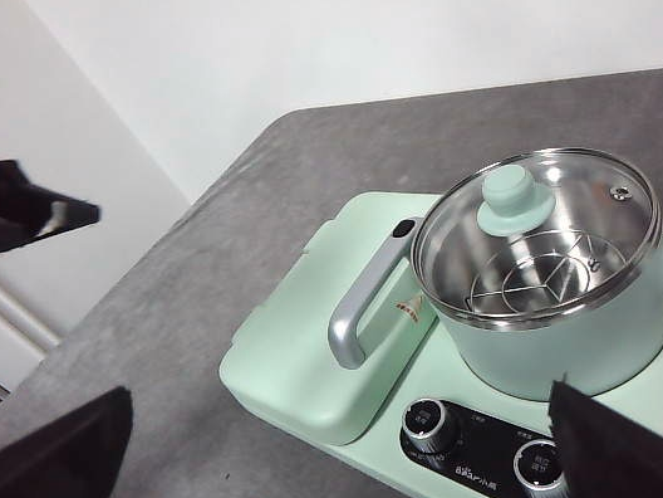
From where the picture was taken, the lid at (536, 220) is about 346 millimeters away.
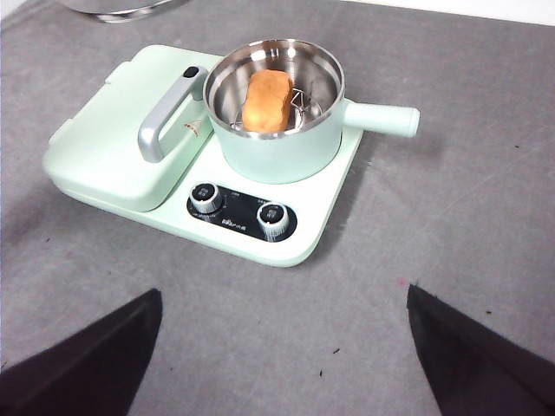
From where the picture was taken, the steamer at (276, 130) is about 426 millimeters away.
